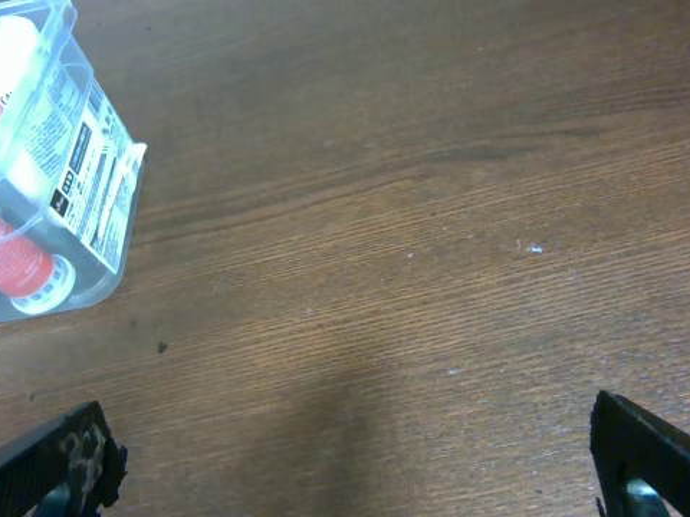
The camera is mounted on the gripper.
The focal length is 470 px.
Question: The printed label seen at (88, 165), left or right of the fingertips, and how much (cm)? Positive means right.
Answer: -11.7

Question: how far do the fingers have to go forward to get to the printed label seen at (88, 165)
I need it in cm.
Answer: 14.8

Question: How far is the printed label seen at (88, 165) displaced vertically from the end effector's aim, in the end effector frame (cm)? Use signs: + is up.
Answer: 1.8

